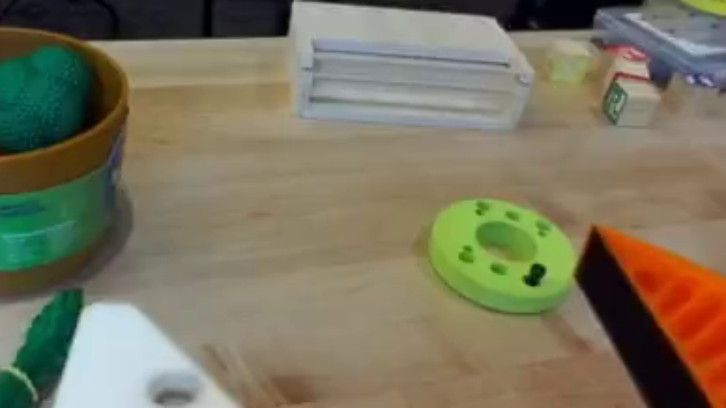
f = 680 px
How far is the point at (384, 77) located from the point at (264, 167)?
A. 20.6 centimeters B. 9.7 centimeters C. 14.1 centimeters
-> C
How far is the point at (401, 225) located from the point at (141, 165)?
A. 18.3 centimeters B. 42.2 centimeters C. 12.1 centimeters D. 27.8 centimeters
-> A
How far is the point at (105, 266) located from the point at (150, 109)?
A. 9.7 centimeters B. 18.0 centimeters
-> B
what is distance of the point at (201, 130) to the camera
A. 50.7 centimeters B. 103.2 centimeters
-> A
